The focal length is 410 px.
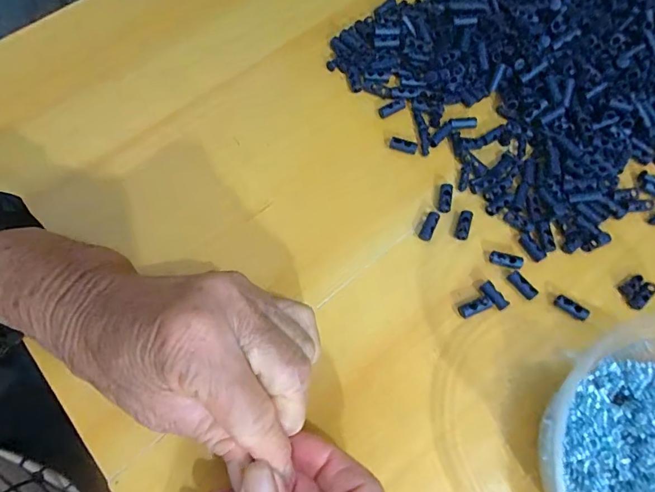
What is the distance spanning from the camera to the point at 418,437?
0.219 meters

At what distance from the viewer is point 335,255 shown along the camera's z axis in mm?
253

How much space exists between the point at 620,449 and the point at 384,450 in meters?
0.115

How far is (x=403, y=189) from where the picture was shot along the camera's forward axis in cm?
26.8

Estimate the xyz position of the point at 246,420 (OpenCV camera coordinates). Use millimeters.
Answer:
(-32, 69, 162)

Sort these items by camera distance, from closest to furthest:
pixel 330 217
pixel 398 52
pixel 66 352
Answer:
pixel 66 352 < pixel 330 217 < pixel 398 52

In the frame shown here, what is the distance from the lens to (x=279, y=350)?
0.557 ft

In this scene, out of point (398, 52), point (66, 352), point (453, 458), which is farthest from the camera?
point (398, 52)

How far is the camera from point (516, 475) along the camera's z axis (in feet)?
0.700

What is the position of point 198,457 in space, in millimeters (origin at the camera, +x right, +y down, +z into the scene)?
(-68, 110, 215)

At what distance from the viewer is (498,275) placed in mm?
249

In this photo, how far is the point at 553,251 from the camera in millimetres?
254

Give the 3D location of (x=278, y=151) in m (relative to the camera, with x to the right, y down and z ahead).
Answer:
(-0.033, -0.063, 0.273)

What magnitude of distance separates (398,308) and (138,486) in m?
0.166

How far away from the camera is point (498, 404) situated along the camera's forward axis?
22.6 centimetres

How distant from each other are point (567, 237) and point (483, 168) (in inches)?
2.62

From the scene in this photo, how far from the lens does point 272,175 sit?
0.884 ft

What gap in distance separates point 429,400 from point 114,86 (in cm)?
28.8

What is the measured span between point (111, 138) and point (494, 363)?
278mm

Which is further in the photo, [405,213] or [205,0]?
[205,0]

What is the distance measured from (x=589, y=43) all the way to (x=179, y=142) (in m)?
0.289

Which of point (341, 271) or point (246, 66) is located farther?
point (246, 66)

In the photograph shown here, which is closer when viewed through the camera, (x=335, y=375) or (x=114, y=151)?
(x=335, y=375)
